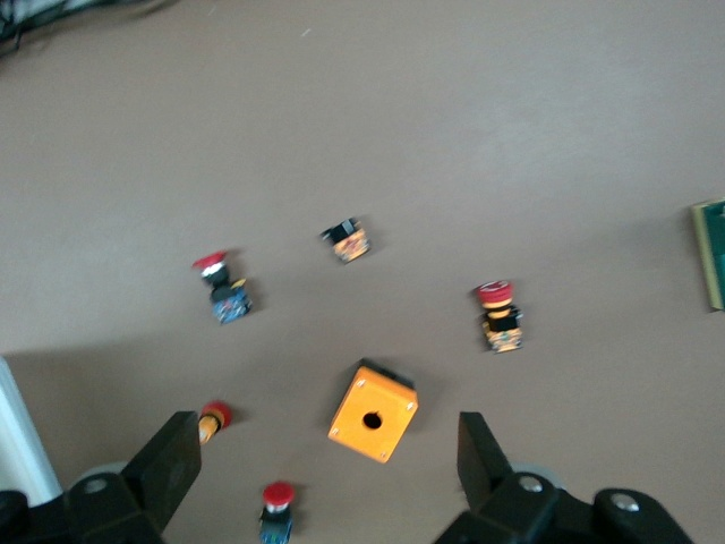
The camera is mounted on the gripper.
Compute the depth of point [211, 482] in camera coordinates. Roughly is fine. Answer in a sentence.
In camera coordinates, point [211, 482] has a depth of 22in.
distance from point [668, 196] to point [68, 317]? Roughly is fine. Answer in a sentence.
Point [68, 317] lies at a distance from point [668, 196] of about 28in.
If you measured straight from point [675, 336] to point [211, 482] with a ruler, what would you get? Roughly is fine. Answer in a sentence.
Taking depth into account, point [675, 336] and point [211, 482] are 24in apart.
